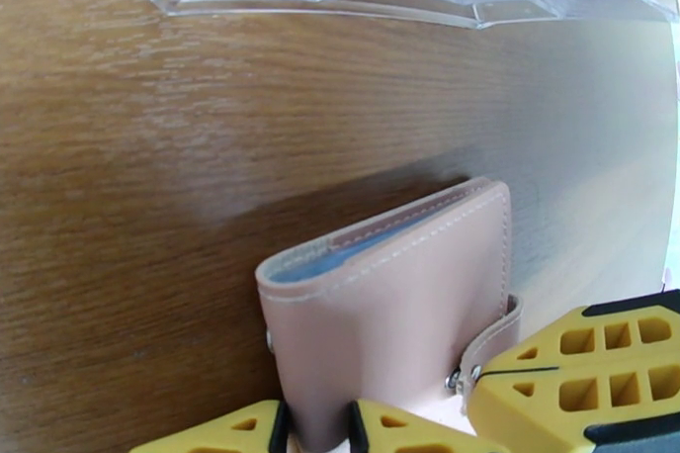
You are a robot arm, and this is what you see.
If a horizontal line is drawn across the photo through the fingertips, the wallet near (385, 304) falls above it.
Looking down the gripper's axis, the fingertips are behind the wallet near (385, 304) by 0.7 cm.
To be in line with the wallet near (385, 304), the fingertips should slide 1.0 cm to the right.
